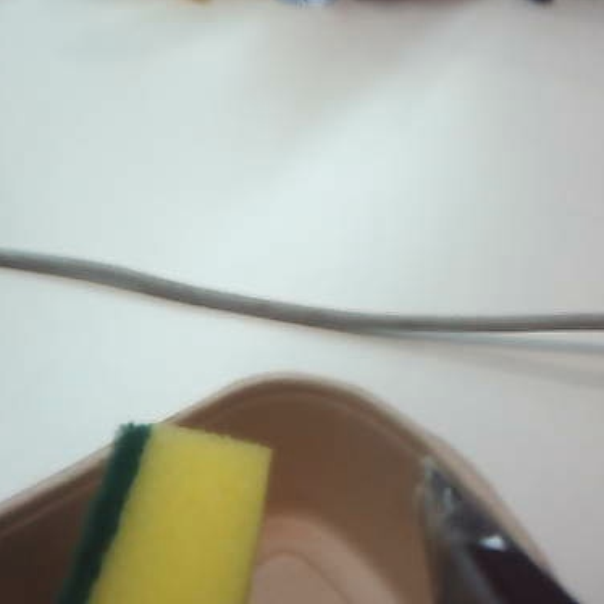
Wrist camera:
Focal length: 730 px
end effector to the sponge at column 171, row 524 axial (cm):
2
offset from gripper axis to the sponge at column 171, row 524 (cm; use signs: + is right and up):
(0, -3)
